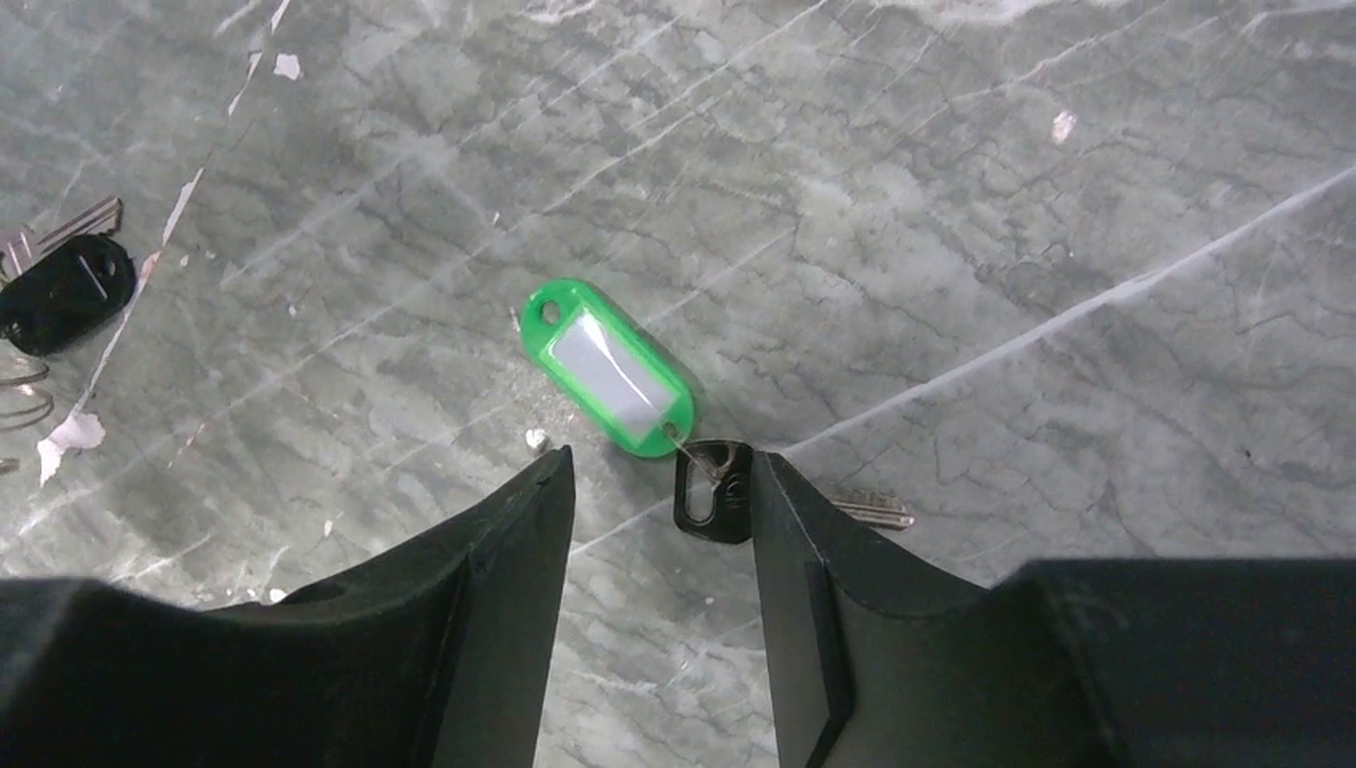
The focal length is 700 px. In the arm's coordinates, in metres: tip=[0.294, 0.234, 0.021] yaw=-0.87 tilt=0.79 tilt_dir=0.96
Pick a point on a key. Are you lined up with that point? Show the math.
Key: at (713, 488)
Spot straight below the gripper: (677, 457)
Gap right in the image ≈ 0.008 m
Gap up in the image ≈ -0.006 m
Image right, in the arm's axes = (cos(yaw), sin(yaw)) = (cos(-0.87), sin(-0.87)) = (0.645, -0.764)
Image up, in the arm's axes = (-sin(yaw), cos(yaw)) = (0.764, 0.645)
Move = gap right * image right + gap up * image up = 0.008 * (0.645, -0.764) + (-0.006) * (0.764, 0.645) = (0.001, -0.010) m
Goal = tip + move = (0.294, 0.234) + (0.001, -0.010) = (0.295, 0.224) m
Distance to move = sqrt(0.001^2 + (-0.010)^2) = 0.010 m
Lined up (within 0.02 m)? 0.010 < 0.02, so yes
